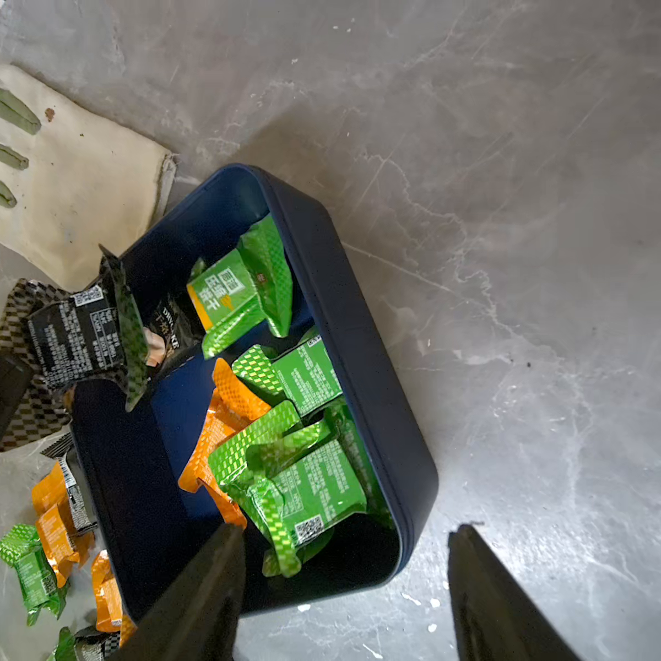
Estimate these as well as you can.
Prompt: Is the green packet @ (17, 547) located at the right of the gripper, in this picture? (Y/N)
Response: N

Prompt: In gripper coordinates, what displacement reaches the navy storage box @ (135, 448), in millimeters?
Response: left 143 mm / down 99 mm / forward 137 mm

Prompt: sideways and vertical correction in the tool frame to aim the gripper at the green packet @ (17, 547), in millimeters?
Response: left 296 mm / down 232 mm

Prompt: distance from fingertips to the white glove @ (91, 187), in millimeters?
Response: 326 mm

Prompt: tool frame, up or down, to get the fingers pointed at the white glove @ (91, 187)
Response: up

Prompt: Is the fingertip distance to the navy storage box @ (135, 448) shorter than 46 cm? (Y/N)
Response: Y

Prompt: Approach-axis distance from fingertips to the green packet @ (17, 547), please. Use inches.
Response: 6.3 in

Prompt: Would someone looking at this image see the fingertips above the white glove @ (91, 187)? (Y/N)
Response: N

